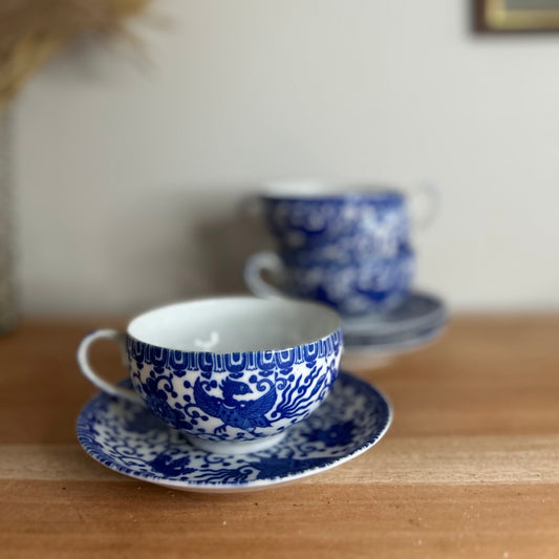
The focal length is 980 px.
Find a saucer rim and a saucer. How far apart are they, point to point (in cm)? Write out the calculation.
Saucer rim: at (252, 482), depth ≈ 40.5 cm
Saucer: at (234, 472), depth ≈ 43.2 cm
Gap in the image plane ≈ 0.9 cm
Depth gap = 43.2 - 40.5 = 2.7 cm
Straight-line distance = √(gap in the image plane² + depth gap²) = √(0.9² + 2.7²) = 2.8 cm
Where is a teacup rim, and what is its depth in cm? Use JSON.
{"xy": [241, 297], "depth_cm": 51.6}
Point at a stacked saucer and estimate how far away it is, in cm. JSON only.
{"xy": [393, 331], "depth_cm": 57.1}
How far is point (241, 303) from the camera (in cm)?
51.3
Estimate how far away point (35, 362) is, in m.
0.590
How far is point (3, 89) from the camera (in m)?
0.580
